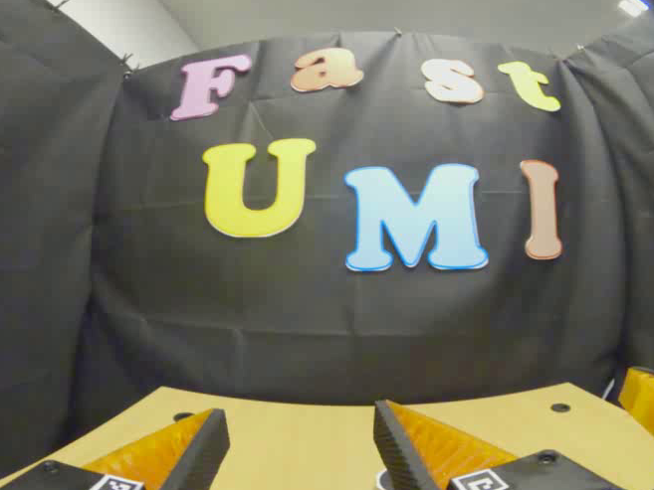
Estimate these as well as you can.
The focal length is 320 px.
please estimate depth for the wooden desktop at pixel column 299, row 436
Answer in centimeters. 56.8 centimeters, roughly.
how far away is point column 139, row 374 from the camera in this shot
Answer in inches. Its depth is about 33.8 inches.
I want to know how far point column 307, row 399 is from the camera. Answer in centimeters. 82.6 centimeters, roughly.
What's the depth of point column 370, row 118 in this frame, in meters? It's about 0.940 meters away.
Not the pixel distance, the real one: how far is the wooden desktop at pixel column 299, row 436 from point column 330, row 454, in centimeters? roughly 9.9 centimeters
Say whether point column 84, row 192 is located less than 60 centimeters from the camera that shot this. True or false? false
